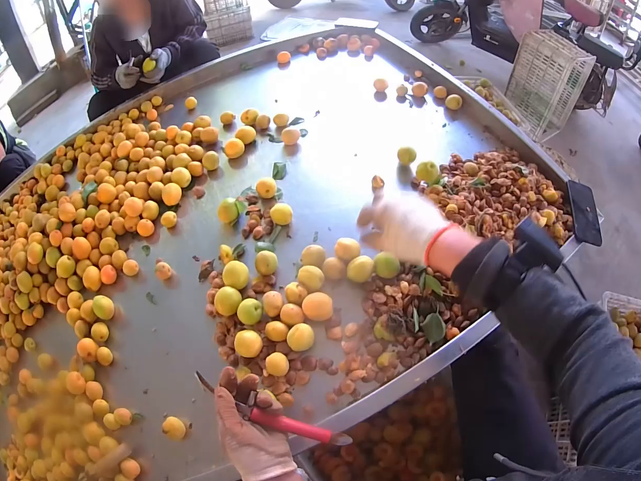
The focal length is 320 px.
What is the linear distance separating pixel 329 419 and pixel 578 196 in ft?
2.214

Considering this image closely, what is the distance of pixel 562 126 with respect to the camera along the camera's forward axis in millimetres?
1441

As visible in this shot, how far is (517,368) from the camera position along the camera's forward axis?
41.8 cm

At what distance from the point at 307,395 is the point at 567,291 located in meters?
0.386

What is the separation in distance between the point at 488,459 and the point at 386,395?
0.835 ft

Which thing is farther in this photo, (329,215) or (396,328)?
(329,215)

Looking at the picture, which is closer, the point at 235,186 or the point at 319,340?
the point at 319,340

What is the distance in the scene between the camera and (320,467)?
1.679 feet

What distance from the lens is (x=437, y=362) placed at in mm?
403

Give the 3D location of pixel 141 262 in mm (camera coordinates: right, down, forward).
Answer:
(-376, 46, 593)

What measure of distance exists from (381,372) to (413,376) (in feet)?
0.208

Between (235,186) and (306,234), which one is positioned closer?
(306,234)

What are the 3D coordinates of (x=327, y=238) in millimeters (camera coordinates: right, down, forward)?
(13, -5, 598)

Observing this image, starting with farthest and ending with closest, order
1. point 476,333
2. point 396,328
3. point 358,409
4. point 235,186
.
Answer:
1. point 235,186
2. point 396,328
3. point 476,333
4. point 358,409

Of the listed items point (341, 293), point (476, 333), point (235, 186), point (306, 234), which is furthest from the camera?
point (235, 186)

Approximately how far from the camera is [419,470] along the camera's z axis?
1.599ft

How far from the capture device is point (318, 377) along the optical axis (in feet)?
1.496

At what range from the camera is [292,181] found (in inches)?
26.96

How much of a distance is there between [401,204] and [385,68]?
0.735 m

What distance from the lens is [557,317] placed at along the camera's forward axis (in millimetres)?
252

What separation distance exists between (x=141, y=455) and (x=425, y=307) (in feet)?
1.833

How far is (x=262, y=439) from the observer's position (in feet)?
0.957

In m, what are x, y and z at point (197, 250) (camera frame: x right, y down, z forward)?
(-0.242, 0.019, 0.594)
